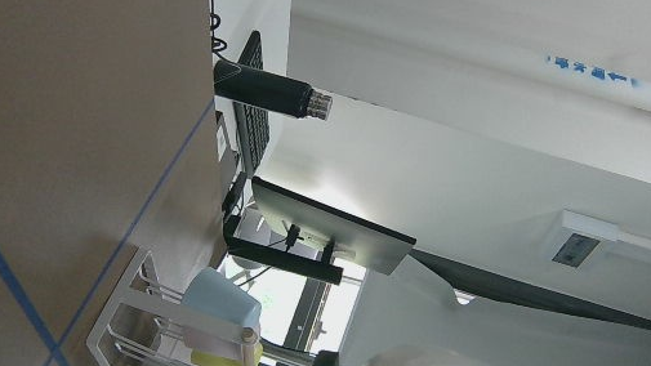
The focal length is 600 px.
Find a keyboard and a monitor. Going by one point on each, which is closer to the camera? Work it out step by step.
Keyboard: at (249, 124), depth ≈ 139.6 cm
Monitor: at (366, 242), depth ≈ 116.9 cm
Depths: 116.9 < 139.6
Closer to the camera: monitor
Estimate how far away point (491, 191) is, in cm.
264.6
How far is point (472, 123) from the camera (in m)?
2.44
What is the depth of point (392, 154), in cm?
264.9
